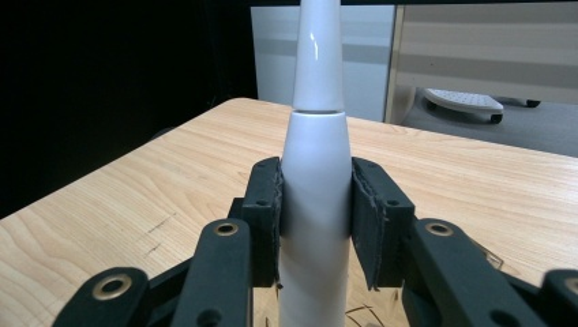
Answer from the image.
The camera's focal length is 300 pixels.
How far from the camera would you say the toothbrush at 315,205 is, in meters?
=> 0.09 m
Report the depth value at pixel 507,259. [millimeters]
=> 209 mm
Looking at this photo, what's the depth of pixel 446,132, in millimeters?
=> 1543 mm
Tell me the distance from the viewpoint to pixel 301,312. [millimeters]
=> 103 mm
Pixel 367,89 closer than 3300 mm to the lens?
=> yes
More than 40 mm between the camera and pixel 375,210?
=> yes
